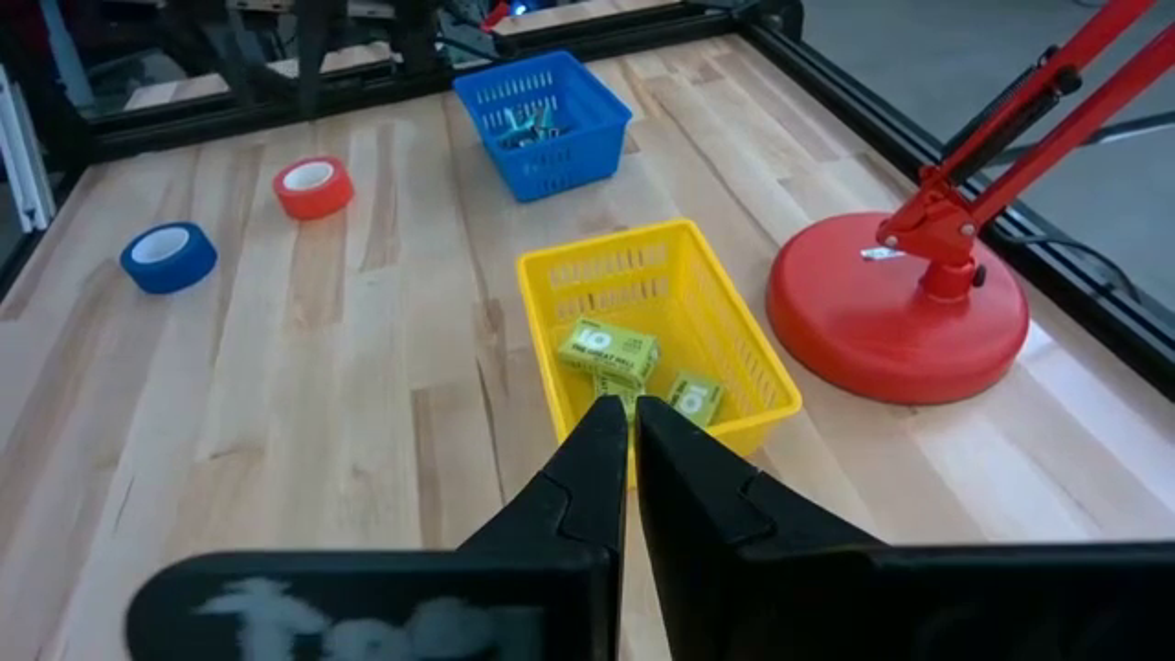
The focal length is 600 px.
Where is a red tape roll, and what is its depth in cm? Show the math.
Pixel: (313, 184)
Endpoints: (281, 204), (345, 172)
Span in the image = √((345 - 281)² + (204 - 172)²) = 72 px
True span ≈ 5.8 cm
Depth = focal length × true span / span in the image = 600 × 5.8 / 72 = 48.3 cm
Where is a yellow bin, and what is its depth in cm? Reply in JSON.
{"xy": [637, 278], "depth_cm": 37.8}
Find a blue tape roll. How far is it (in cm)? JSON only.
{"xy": [169, 256], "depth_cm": 43.9}
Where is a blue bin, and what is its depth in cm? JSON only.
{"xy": [548, 166], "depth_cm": 46.5}
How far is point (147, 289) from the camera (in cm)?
44.6
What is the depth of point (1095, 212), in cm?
155.9
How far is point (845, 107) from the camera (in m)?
0.526
